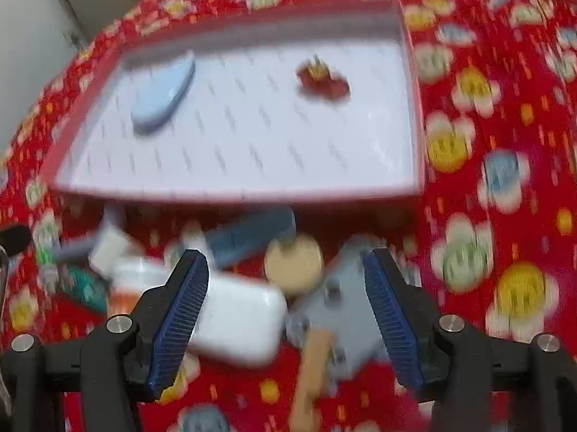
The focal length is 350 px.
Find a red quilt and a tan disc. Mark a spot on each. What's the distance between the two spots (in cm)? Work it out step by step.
Red quilt: pixel (541, 183), depth ≈ 15.1 cm
Tan disc: pixel (293, 259), depth ≈ 17.6 cm
Difference across the image ≈ 13.9 cm
Depth difference = 17.6 - 15.1 = 2.5 cm
Total distance = sqrt(difference across the image^2 + depth difference^2) = sqrt(13.9^2 + 2.5^2) = 14.1 cm
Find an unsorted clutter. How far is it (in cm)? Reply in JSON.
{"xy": [230, 285], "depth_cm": 16.8}
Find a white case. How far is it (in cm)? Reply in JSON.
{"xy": [240, 323], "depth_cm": 15.5}
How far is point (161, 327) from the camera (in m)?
0.07
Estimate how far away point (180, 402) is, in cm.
15.1
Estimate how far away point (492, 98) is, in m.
0.21
